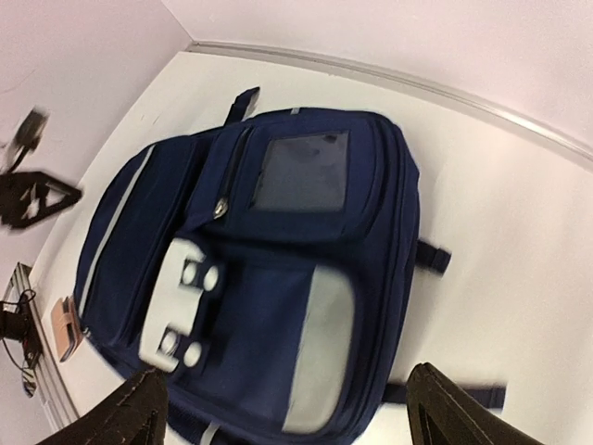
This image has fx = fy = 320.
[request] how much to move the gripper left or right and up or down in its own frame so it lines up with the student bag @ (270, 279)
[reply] 1.6 cm left and 5.1 cm down.
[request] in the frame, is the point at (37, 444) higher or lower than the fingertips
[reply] Lower.
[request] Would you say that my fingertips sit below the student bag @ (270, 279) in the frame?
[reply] Yes.
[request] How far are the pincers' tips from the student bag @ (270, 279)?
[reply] Approx. 13.6 cm.
